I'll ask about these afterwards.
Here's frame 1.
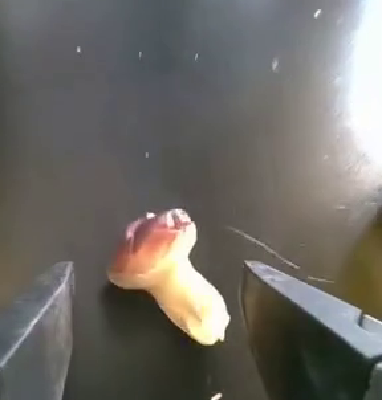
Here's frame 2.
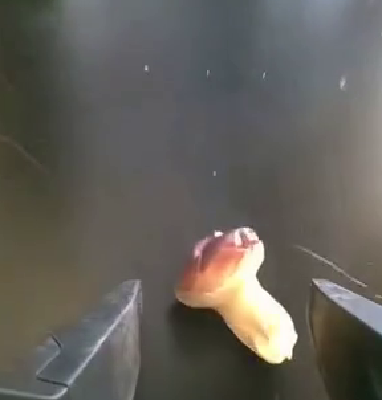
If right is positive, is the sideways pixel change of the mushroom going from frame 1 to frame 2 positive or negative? Positive
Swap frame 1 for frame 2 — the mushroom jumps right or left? Right
